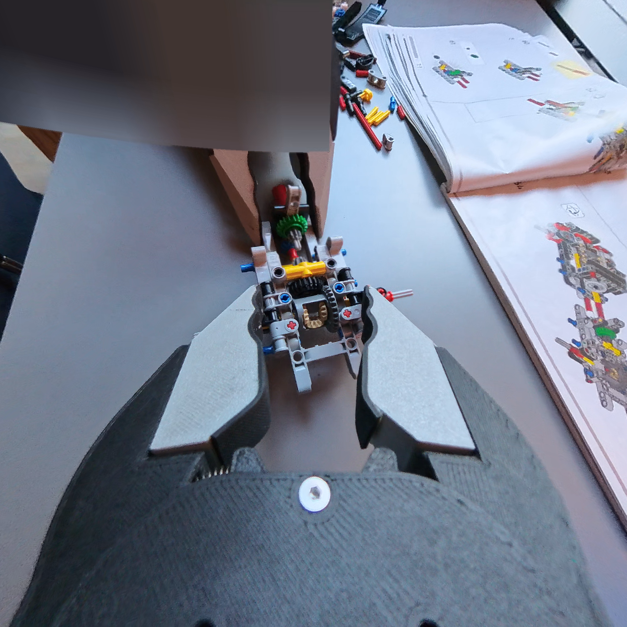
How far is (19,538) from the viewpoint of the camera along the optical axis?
0.132m

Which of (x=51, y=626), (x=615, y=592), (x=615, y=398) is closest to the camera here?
(x=51, y=626)

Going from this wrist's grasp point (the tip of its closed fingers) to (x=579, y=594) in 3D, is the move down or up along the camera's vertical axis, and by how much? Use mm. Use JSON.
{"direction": "down", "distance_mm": 59}

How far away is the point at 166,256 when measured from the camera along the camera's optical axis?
0.196 meters

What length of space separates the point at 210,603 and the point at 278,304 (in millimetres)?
121

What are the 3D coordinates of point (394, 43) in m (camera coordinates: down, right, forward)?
(-0.313, 0.095, 0.306)

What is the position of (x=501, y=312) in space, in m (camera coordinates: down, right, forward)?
(-0.001, 0.140, 0.196)

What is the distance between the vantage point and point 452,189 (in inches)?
8.82

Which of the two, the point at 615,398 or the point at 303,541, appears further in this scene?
the point at 615,398

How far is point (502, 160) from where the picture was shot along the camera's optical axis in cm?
22.8

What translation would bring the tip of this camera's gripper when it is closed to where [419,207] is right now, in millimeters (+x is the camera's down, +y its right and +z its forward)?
(-78, 92, 74)

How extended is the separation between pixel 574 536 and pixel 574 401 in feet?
0.561

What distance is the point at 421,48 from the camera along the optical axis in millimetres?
310

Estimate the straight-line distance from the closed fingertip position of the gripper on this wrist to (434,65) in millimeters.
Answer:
334

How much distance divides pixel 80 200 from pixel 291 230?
0.175 metres

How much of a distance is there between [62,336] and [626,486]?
35.6 cm

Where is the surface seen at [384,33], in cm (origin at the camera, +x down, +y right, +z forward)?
(-33.5, 8.5, 31.5)

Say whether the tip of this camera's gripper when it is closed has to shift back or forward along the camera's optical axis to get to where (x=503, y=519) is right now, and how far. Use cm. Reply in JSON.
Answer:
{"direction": "back", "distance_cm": 10.3}

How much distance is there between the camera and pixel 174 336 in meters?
0.174

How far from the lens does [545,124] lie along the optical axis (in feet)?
0.794

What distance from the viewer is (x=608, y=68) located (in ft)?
1.070

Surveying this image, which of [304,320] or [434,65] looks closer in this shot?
[304,320]

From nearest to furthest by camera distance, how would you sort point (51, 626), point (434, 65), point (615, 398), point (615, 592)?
point (51, 626) < point (615, 592) < point (615, 398) < point (434, 65)

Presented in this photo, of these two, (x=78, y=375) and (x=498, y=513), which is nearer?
(x=498, y=513)

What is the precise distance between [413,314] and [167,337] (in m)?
0.171

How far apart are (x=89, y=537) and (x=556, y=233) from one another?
315 mm

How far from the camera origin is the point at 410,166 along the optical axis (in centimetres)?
24.5
